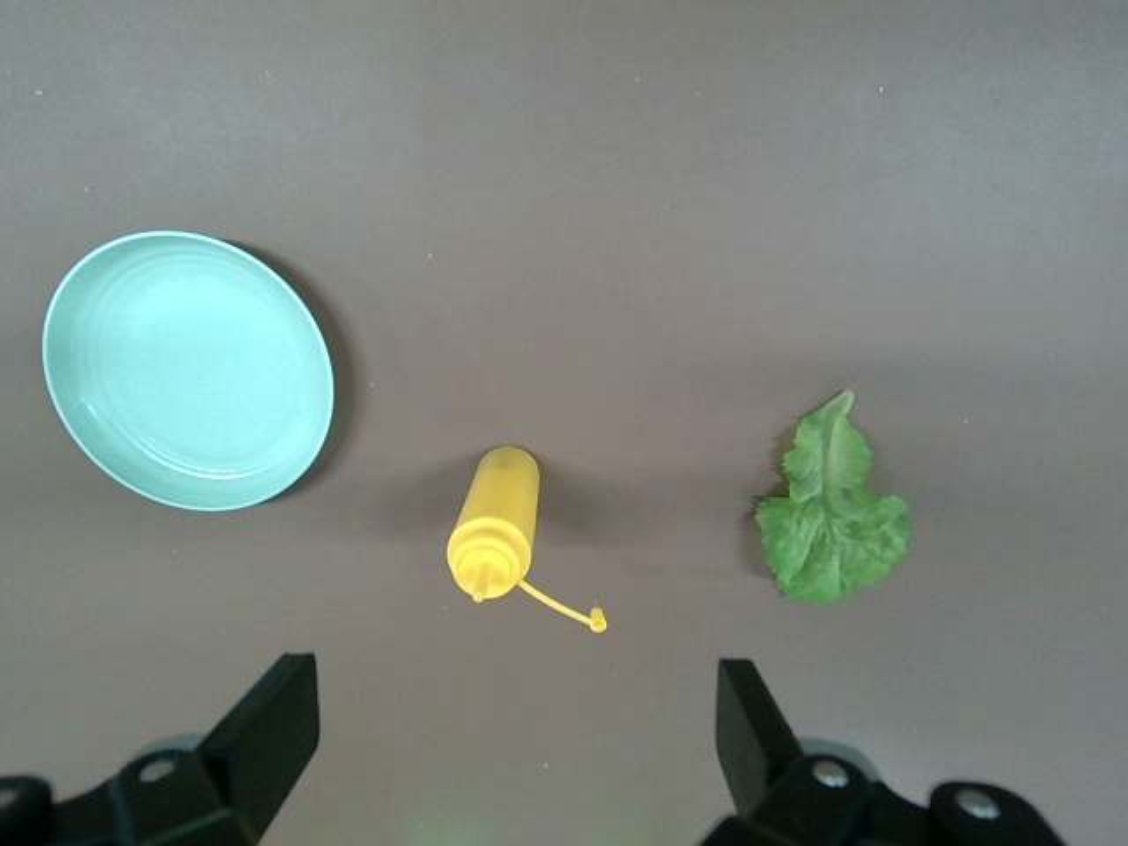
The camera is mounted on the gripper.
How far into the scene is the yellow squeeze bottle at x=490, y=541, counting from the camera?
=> 37.3 cm.
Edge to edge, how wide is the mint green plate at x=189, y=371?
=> Somewhere near 19.9 cm.
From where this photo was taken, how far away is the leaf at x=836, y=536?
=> That's 52.5 cm.
